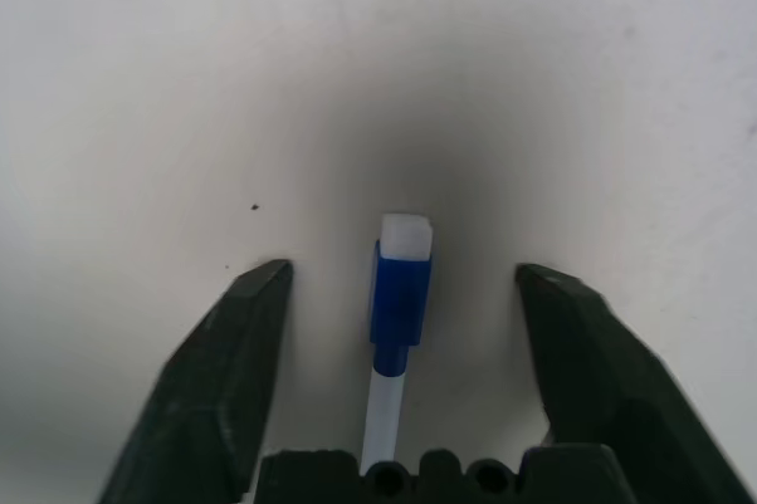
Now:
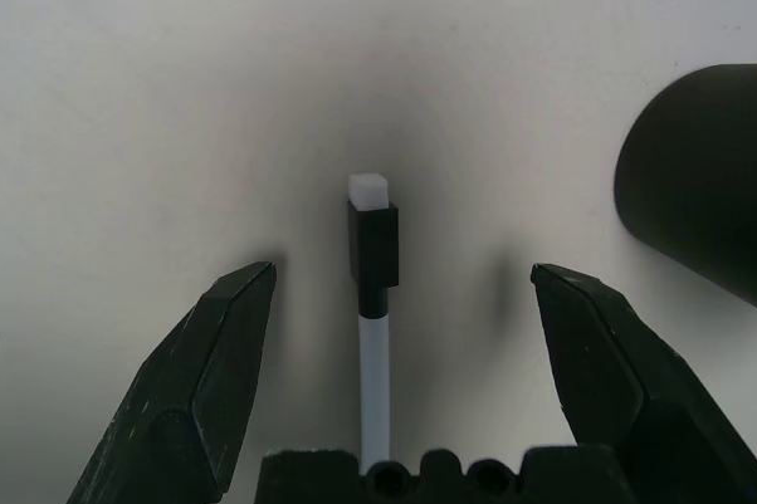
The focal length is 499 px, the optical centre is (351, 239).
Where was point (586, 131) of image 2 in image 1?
out of view
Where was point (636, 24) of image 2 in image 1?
out of view
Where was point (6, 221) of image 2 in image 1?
[311, 262]
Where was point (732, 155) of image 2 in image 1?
out of view
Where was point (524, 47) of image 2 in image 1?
out of view
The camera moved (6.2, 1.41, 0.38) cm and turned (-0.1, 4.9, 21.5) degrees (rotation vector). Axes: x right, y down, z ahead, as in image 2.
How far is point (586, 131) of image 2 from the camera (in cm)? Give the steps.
Match in image 1: out of view, so can't triangulate
Depth ≈ 14.1 cm
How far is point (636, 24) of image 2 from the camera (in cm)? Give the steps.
Match in image 1: out of view, so can't triangulate
Depth ≈ 13.3 cm
